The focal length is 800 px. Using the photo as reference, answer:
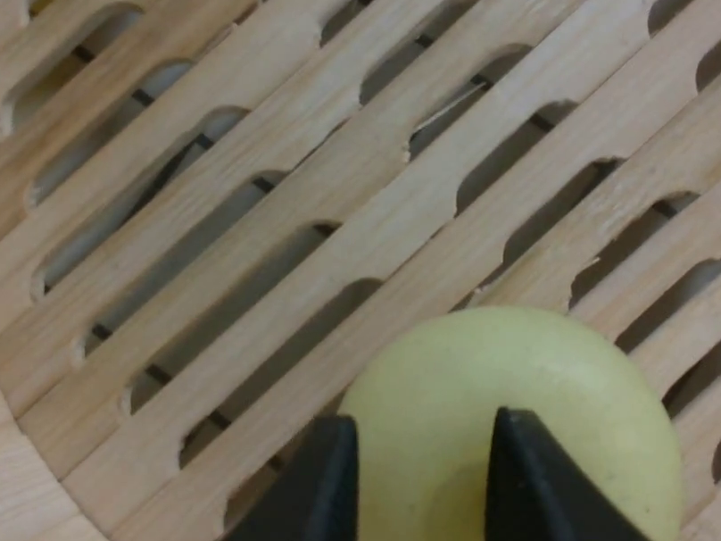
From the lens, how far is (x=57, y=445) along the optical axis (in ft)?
0.51

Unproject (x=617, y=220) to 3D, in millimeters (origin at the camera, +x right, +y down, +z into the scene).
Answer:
(50, -10, 154)

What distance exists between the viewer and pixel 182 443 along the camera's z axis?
0.16 meters

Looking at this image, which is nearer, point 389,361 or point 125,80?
point 389,361

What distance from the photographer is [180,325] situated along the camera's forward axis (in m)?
0.16

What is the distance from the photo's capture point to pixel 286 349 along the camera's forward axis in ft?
0.52

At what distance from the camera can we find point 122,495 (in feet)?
0.50

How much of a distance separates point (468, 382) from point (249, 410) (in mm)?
52

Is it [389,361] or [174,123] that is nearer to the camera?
[389,361]

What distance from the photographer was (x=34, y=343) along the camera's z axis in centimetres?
15.6

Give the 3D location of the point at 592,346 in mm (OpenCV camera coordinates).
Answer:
(36, 12, 125)

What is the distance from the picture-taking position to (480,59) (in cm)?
15.9

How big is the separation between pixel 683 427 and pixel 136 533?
10.3cm

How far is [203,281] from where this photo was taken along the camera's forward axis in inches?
6.25

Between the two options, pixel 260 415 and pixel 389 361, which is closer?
pixel 389 361

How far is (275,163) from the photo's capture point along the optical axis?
16.1cm

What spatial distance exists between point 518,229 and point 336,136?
40 millimetres

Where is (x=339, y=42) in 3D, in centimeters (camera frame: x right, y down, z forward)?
(-0.4, -4.6, 16.1)

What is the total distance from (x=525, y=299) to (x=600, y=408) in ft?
0.13

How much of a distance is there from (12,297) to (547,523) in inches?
4.49

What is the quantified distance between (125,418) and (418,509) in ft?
0.21
